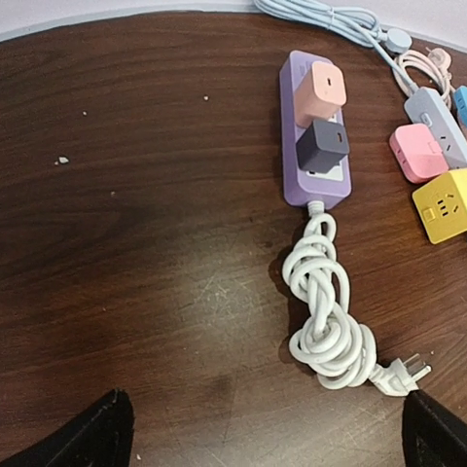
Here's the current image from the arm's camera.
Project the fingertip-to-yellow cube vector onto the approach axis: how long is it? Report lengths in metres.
0.206 m
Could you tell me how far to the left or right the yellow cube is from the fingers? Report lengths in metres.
right 0.178 m
